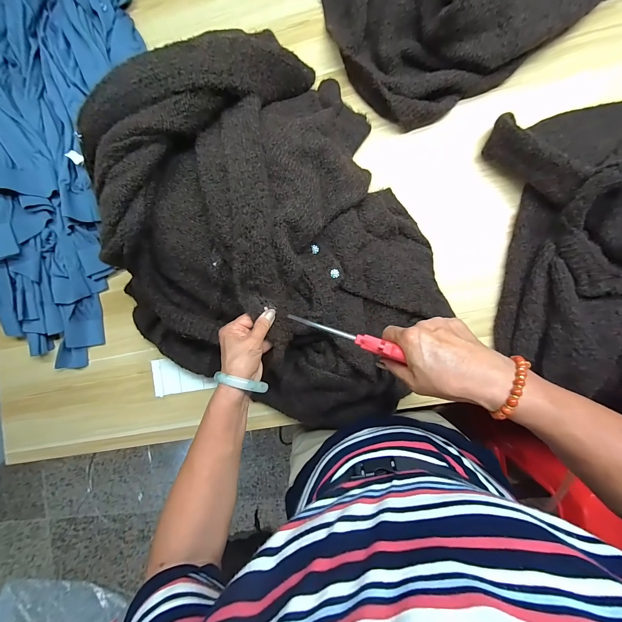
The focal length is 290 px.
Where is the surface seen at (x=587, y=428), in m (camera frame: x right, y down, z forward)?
(0.233, 0.099, 0.254)

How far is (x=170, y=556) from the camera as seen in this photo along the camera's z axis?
311mm

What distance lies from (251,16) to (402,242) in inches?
24.17

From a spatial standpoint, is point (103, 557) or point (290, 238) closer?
point (290, 238)

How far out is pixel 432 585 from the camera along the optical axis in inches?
7.57

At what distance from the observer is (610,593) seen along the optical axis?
172 millimetres

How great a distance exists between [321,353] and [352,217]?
0.247 metres

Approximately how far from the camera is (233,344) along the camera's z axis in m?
0.373

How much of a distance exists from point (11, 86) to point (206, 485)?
2.881 feet

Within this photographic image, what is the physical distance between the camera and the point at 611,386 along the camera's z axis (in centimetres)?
47.9

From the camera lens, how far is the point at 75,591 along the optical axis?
1.366 meters

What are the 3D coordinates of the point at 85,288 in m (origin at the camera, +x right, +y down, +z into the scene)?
(-0.484, -0.050, 0.617)

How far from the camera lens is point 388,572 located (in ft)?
0.681

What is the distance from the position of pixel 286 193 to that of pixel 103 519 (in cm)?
173.9

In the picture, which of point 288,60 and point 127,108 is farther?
point 288,60

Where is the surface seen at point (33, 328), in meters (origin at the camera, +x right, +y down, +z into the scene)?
(-0.597, 0.036, 0.620)

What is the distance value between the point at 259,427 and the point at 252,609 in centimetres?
38.5

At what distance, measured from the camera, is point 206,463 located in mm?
339

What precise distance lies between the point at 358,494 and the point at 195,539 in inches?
7.14

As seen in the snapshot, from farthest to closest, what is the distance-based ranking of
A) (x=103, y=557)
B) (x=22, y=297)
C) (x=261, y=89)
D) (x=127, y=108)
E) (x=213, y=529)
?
1. (x=103, y=557)
2. (x=22, y=297)
3. (x=261, y=89)
4. (x=127, y=108)
5. (x=213, y=529)

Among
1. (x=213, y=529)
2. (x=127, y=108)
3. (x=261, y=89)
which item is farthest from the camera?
(x=261, y=89)

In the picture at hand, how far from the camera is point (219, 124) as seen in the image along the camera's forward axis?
41.9 cm

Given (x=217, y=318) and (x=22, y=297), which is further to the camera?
(x=22, y=297)
